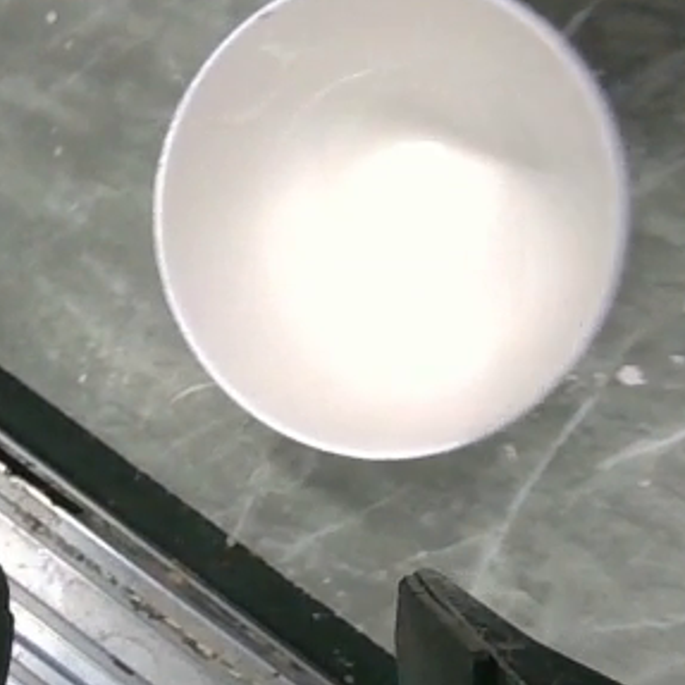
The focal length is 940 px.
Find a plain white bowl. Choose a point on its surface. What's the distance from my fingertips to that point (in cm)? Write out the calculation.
Where the fingertips would meet: pixel (217, 579), depth ≈ 14.9 cm
Plain white bowl: pixel (392, 206), depth ≈ 27.3 cm
Ahead = object depth - fingertip depth = 27.3 - 14.9 = 12.4 cm
Right of the fingertips ≈ 4.8 cm
Down from the fingertips ≈ -9.4 cm
Straight-line distance = sqrt(ahead^2 + right^2 + down^2) = sqrt(12.4^2 + 4.8^2 + (-9.4)^2) = 16.3 cm
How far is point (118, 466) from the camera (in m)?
0.375
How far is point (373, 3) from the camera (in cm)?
21.9
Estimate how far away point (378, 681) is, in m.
0.380
